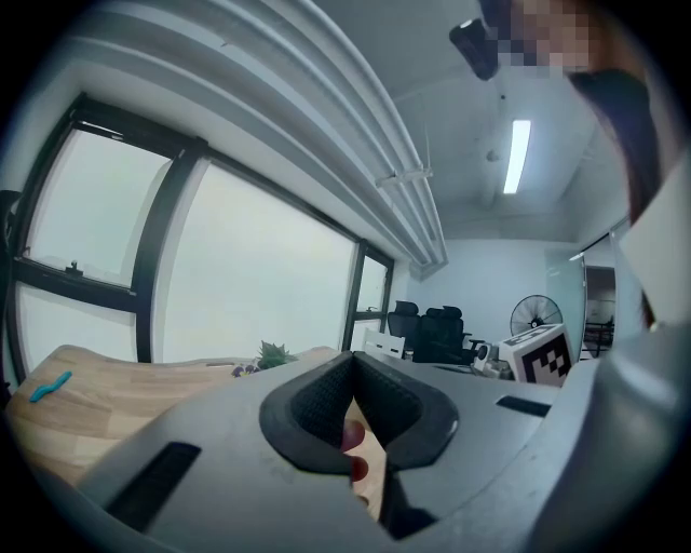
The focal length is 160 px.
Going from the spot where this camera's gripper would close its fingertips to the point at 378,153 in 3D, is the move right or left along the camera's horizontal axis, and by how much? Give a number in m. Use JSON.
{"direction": "right", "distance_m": 0.186}

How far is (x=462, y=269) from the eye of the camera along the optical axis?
2.70 m

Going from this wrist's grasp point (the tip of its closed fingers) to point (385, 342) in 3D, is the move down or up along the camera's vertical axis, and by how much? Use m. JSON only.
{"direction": "down", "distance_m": 0.530}

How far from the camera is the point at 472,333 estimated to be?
239.0cm

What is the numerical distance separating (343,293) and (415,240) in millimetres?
1246

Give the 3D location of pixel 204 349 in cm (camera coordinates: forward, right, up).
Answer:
(76.1, -88.3, -46.2)

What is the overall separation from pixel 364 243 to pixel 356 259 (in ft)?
0.73

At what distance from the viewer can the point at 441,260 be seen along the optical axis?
9.305 feet

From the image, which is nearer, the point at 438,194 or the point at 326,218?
the point at 326,218

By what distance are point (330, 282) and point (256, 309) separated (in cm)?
75.5

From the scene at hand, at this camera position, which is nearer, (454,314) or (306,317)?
(306,317)

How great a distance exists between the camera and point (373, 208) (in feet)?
4.92

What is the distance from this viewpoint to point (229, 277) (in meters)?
0.89

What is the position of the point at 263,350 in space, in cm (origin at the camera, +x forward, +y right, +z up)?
(50.8, -29.5, -26.8)

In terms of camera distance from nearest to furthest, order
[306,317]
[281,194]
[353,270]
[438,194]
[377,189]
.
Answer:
[281,194] < [377,189] < [306,317] < [353,270] < [438,194]

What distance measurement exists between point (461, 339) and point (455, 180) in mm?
2530

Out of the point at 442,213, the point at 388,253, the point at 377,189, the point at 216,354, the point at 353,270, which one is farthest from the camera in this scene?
the point at 442,213

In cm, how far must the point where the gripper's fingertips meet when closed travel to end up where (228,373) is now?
69.0

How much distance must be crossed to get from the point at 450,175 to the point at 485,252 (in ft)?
5.02

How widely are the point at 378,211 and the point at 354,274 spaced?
72.3cm

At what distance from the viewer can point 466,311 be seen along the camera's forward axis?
252.4 cm

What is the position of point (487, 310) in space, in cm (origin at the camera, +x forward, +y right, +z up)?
(231.6, 246.2, -63.1)

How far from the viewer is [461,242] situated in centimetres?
277.9

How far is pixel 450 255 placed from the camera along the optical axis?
2.87 meters

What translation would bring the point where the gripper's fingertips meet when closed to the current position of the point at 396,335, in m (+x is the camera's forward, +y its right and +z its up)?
(1.736, 0.583, -0.676)

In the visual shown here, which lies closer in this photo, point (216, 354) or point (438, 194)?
point (216, 354)

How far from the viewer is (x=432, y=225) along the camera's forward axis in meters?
1.63
